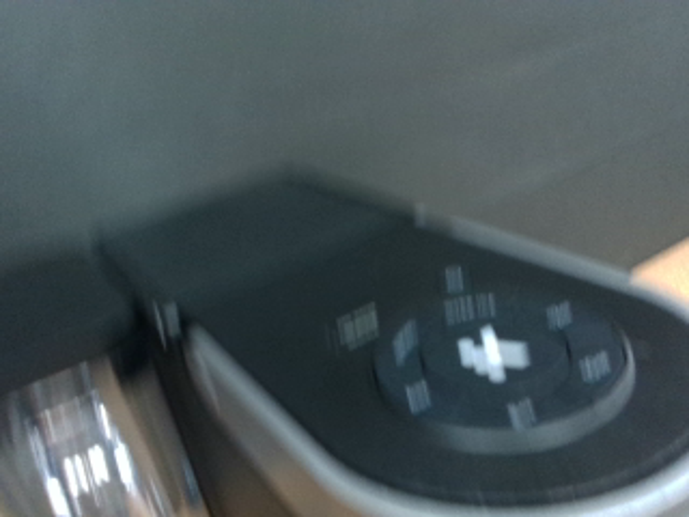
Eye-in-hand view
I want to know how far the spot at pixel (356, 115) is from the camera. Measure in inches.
Roughly 19.4 inches from the viewpoint.
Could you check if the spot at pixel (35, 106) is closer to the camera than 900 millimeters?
yes
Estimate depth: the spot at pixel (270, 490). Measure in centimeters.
Approximately 19.7 centimeters.
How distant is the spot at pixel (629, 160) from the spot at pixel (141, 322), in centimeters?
That's roughly 59.0 centimeters.
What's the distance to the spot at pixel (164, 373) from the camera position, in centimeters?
Depth: 26.2 centimeters.
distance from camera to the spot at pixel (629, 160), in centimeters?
I'd say 69.6 centimeters.
